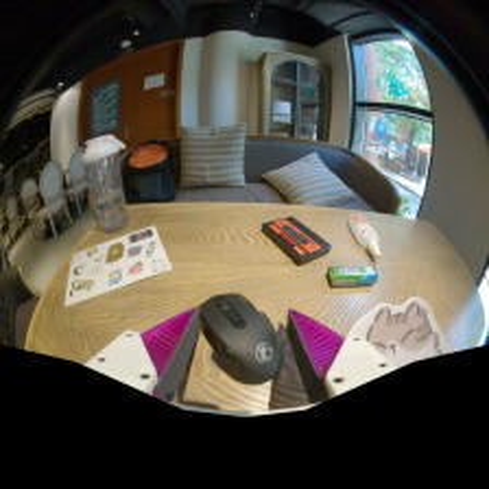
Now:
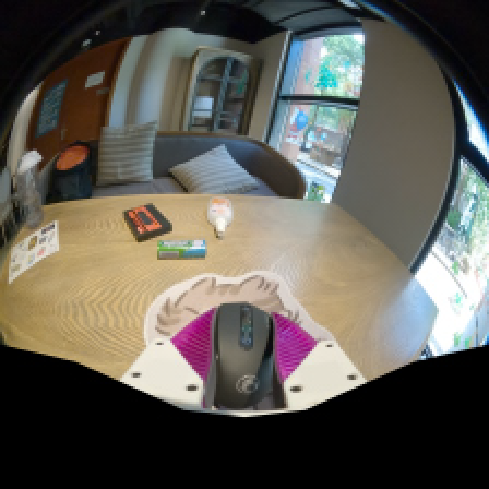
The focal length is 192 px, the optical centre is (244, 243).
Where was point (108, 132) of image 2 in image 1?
[190, 132]
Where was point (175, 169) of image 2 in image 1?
[270, 175]
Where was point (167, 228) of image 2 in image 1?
[326, 249]
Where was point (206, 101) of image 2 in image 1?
[284, 106]
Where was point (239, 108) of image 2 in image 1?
[315, 113]
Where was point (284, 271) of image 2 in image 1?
[426, 297]
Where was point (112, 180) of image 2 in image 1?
[200, 182]
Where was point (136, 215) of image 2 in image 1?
[282, 229]
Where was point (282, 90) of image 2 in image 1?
[357, 96]
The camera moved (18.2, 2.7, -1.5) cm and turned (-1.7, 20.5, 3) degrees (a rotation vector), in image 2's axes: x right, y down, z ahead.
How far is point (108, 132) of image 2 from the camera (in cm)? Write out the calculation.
In image 1: (190, 132)
Lens distortion: too large to triangulate
Estimated depth: about 83.1 cm
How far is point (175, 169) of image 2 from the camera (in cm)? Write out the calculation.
In image 1: (270, 175)
Lens distortion: too large to triangulate
Estimated depth: about 117.3 cm
